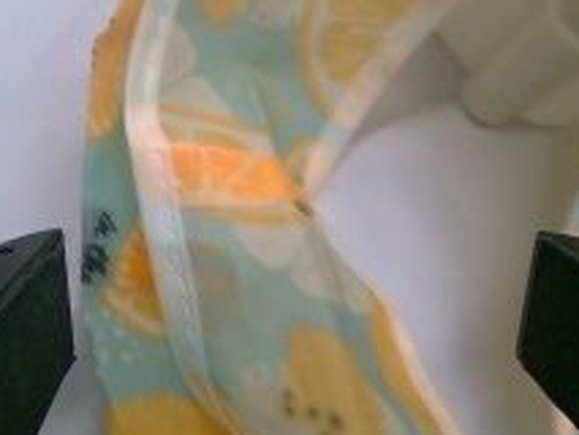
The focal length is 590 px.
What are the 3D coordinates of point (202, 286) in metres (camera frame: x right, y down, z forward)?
(-0.016, 0.012, 0.104)

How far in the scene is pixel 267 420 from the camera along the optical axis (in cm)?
9.8

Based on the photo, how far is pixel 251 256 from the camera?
0.106 m

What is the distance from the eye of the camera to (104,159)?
10.7cm

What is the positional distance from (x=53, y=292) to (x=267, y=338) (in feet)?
0.123

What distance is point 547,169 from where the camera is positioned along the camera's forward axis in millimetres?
181

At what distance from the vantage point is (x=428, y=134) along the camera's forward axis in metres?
0.169

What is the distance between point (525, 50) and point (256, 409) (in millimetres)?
111

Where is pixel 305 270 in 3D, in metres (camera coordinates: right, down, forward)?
(0.003, 0.010, 0.108)

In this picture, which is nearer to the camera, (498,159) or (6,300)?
(6,300)

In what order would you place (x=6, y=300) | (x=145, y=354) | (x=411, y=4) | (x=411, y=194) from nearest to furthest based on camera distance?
(x=6, y=300) → (x=145, y=354) → (x=411, y=4) → (x=411, y=194)

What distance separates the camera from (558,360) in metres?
0.094

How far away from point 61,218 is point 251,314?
5.8cm

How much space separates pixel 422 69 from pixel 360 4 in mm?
52

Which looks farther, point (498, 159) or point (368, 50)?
point (498, 159)

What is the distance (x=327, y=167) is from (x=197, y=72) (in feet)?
0.136

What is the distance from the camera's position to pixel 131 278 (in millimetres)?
106

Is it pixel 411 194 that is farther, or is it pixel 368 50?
pixel 411 194

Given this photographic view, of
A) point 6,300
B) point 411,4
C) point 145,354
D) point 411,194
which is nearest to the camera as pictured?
point 6,300

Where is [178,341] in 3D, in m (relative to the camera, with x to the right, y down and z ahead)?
(-0.020, 0.022, 0.104)

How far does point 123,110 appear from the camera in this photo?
110 mm

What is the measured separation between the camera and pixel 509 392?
5.85 inches
